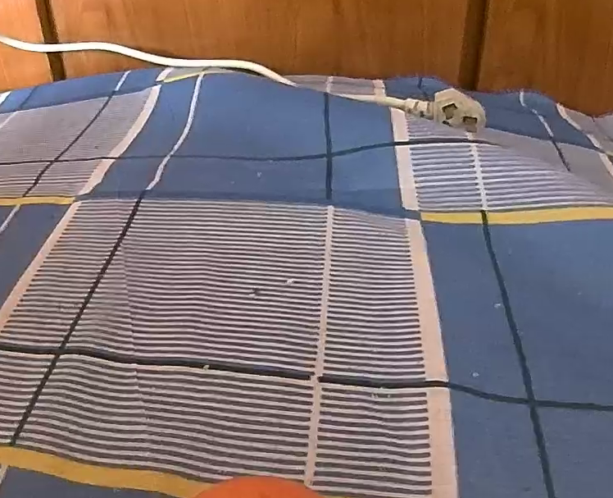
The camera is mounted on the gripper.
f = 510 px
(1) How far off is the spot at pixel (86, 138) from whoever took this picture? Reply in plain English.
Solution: Measured from the camera, the spot at pixel (86, 138) is 12.6 in away.
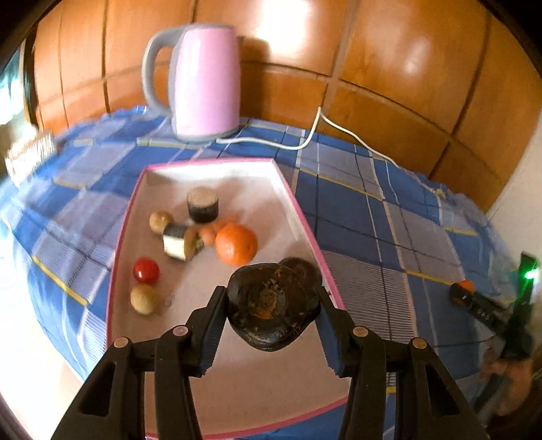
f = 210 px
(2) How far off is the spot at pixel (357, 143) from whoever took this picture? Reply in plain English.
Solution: Measured from the camera, the spot at pixel (357, 143) is 18.2 in away.
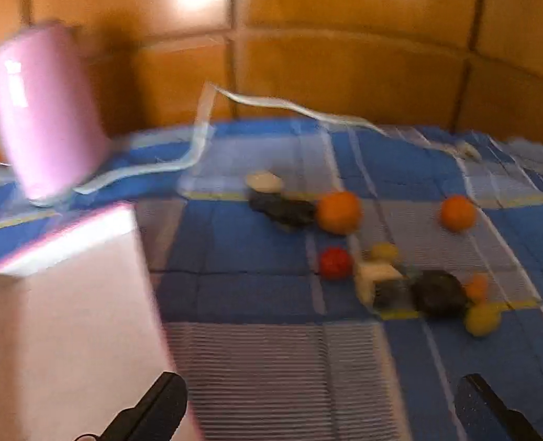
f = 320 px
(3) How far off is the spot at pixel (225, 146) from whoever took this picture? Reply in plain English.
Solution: Measured from the camera, the spot at pixel (225, 146) is 17.5 in away.
